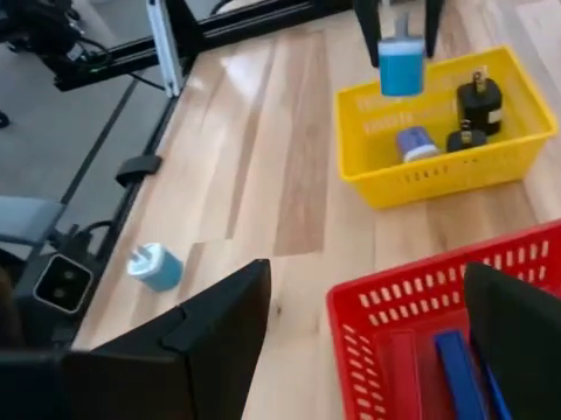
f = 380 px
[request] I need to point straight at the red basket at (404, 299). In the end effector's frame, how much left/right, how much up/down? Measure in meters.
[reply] right 0.034 m / down 0.079 m
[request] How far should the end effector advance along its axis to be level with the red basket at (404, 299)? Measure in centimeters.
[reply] approximately 10.8 cm
